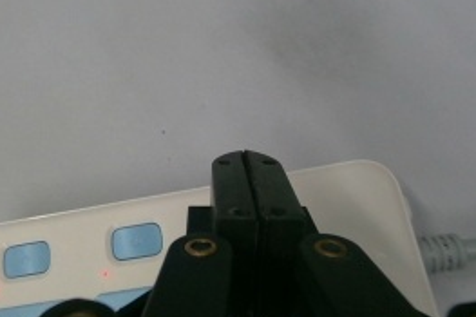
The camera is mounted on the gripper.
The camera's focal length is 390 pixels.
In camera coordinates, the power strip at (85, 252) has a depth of 14.0 centimetres.
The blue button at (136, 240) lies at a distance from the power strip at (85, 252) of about 1.9 centimetres.
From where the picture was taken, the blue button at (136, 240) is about 13.9 centimetres away.
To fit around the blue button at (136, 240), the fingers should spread 1.1 centimetres.
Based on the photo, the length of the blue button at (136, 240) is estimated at 1.8 centimetres.
